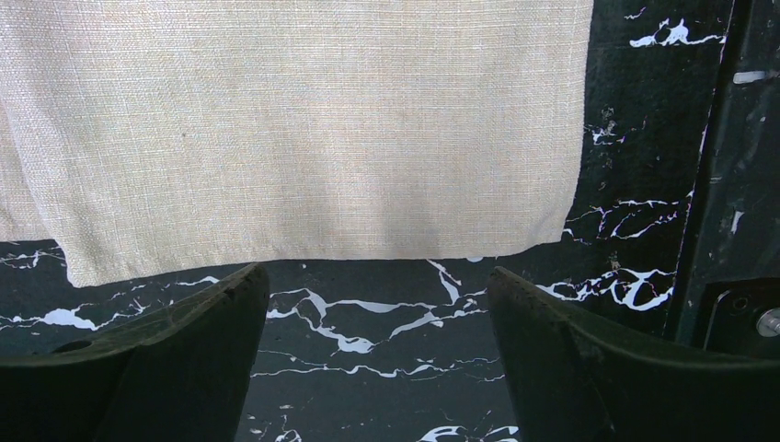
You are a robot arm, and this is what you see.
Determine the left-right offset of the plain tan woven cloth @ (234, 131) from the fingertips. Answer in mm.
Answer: Left by 67 mm.
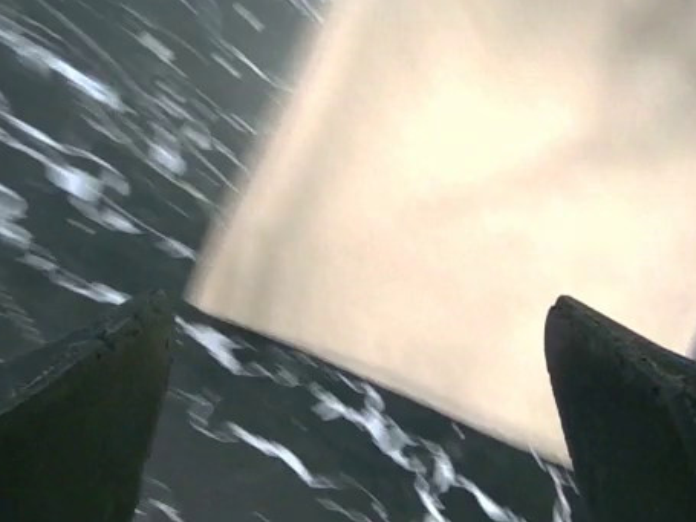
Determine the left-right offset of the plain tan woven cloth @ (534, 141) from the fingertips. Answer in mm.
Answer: Right by 89 mm.
